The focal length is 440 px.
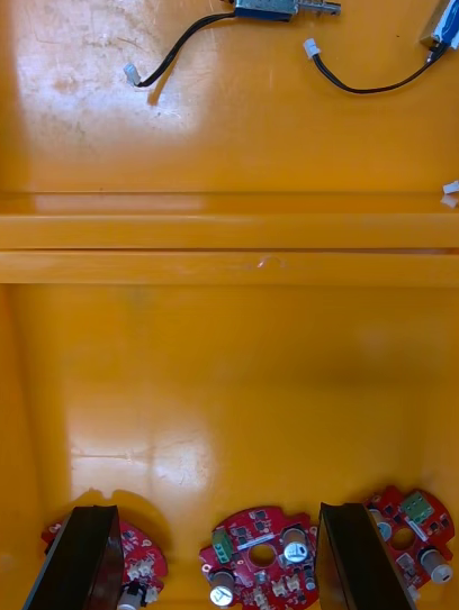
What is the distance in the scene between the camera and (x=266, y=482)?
302 millimetres

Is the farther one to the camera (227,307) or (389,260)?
(227,307)

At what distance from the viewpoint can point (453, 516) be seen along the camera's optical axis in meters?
0.31

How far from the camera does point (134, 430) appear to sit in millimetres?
289

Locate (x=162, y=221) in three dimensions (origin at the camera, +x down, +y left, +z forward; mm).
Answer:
(-35, 28, 188)

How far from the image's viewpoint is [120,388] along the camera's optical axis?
11.01 inches

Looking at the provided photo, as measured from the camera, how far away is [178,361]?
274mm

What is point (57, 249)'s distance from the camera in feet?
0.63

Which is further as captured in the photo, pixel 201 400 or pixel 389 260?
pixel 201 400

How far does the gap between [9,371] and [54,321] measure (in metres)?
0.04

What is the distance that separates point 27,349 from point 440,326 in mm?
254

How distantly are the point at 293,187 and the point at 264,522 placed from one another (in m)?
0.23

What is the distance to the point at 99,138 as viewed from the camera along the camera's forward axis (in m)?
0.24

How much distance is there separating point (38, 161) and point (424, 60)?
0.690 ft

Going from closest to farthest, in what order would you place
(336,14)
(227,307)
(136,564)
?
(336,14), (227,307), (136,564)

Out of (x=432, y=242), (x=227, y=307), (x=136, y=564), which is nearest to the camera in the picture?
(x=432, y=242)

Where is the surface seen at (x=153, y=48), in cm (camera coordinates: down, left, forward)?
(-13.1, 3.9, 22.5)

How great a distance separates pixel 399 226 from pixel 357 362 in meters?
0.11

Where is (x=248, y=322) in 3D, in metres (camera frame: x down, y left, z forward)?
(0.011, -0.011, 0.267)

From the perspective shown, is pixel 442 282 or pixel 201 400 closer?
pixel 442 282

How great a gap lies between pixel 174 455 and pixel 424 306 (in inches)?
7.32

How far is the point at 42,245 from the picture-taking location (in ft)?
0.62

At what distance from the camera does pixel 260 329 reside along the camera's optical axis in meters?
0.27
